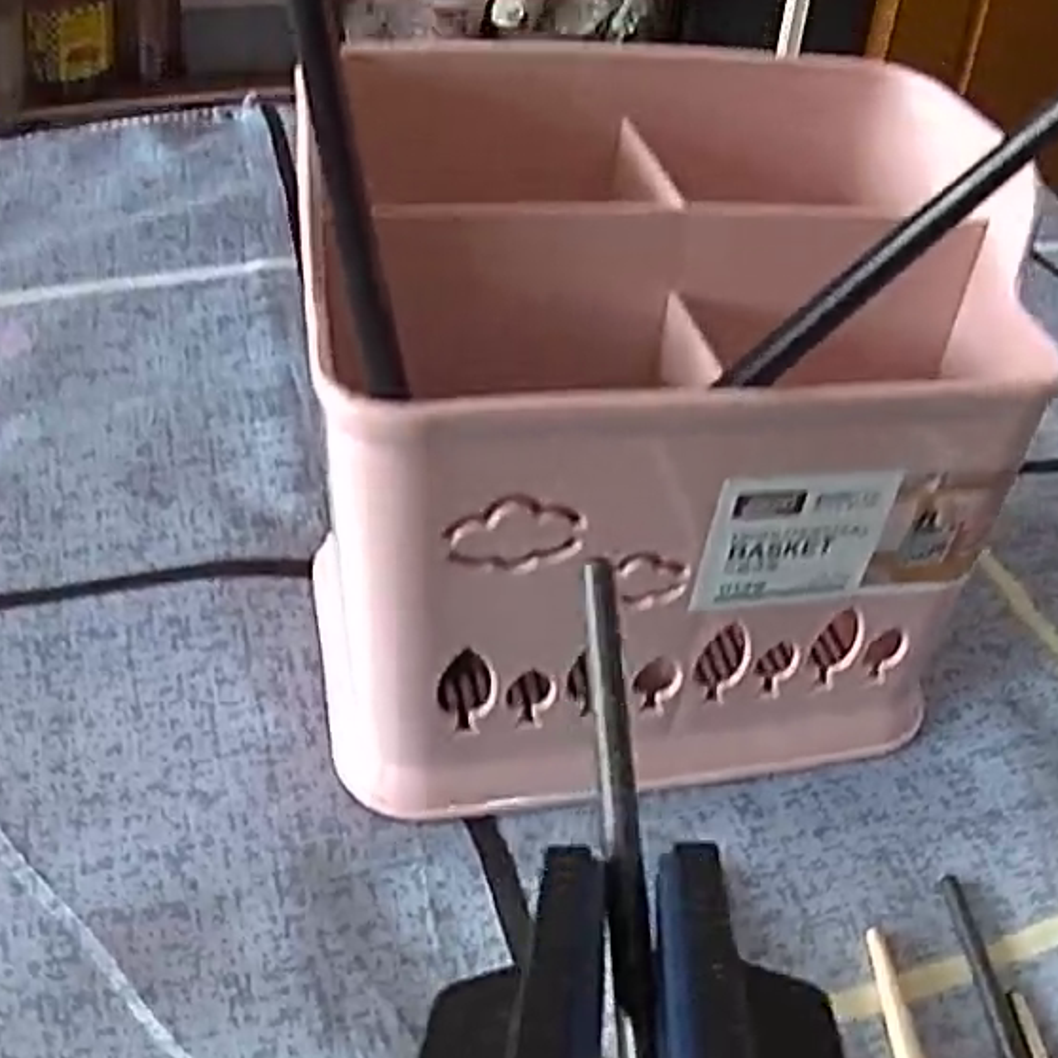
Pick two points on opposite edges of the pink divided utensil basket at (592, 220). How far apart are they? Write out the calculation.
True size ≈ 17.1 cm
Edge pixels: (672, 48), (700, 779)
Size in pixels = √((700 − 672)² + (779 − 48)²) = 732 px
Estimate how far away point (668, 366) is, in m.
0.241
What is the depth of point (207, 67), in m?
1.331
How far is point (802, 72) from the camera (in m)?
0.258
